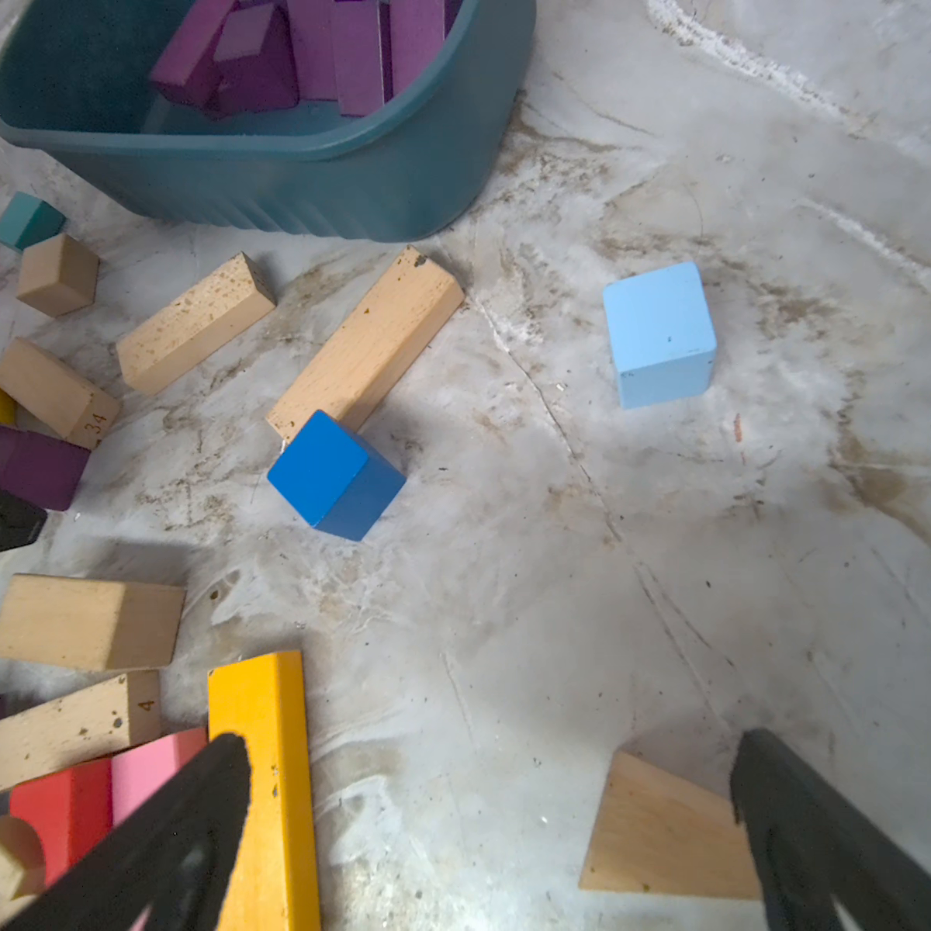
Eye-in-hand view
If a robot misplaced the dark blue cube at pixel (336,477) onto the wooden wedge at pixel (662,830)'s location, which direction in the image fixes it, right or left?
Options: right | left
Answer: left
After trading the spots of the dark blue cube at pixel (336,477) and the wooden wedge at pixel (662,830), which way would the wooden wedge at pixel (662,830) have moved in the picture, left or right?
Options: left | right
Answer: left
